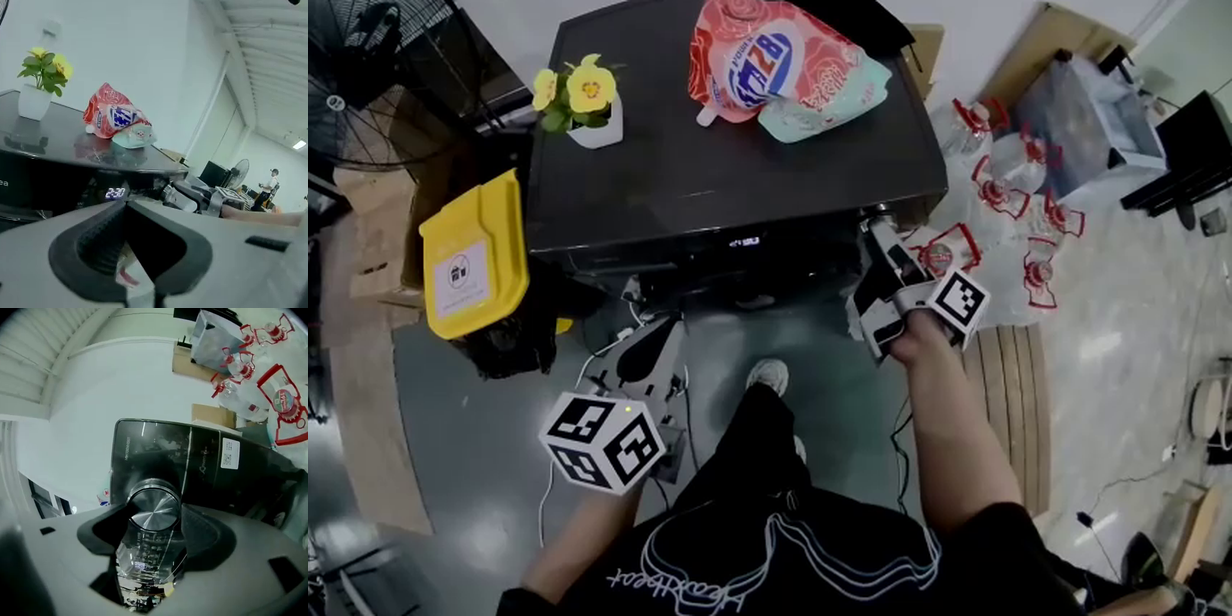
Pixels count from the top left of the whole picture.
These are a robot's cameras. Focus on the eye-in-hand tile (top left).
**Question:** Report the depth value at point x=78, y=53. Give it in mm.
**Answer:** 599 mm

**Question:** At what distance from the camera does the lit display seen at x=114, y=193 appear, in mm?
**Answer:** 242 mm

**Question:** Tell me the distance between the camera and point x=212, y=61. Give it in mm.
**Answer:** 1515 mm

